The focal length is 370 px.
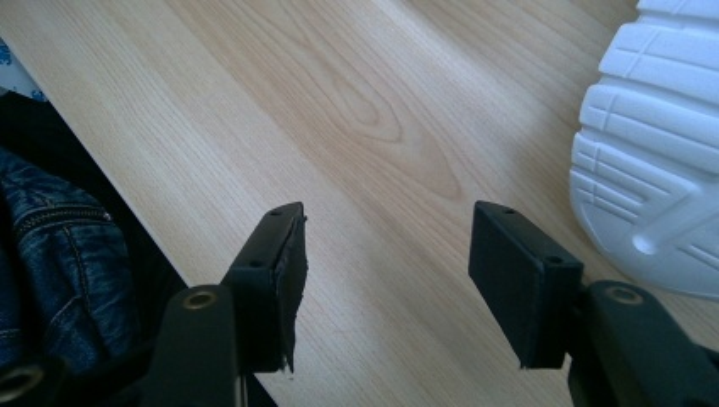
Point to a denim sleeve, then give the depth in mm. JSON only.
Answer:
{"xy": [51, 262], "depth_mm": 219}

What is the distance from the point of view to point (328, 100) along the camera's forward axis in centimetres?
17.8

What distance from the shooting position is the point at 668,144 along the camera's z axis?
10.7 cm

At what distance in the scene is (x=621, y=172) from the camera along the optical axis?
0.116 m

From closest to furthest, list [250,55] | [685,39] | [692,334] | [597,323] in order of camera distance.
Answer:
[597,323], [685,39], [692,334], [250,55]

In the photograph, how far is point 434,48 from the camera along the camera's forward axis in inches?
6.83

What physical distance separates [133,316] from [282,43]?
0.193m

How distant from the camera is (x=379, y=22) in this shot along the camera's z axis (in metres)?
0.180

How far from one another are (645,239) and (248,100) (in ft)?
0.569

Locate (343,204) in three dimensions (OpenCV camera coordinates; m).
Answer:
(-0.007, 0.001, 0.169)

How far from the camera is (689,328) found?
0.463 feet

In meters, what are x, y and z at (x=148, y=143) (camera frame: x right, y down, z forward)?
(-0.108, -0.031, 0.189)

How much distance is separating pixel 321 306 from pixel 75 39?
20.3cm

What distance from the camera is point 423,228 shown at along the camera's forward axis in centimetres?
16.2

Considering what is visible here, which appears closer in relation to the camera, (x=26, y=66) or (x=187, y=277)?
(x=187, y=277)

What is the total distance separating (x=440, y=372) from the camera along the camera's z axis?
5.97 inches

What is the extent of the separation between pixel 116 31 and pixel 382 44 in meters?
0.149

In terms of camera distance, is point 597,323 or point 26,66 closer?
point 597,323
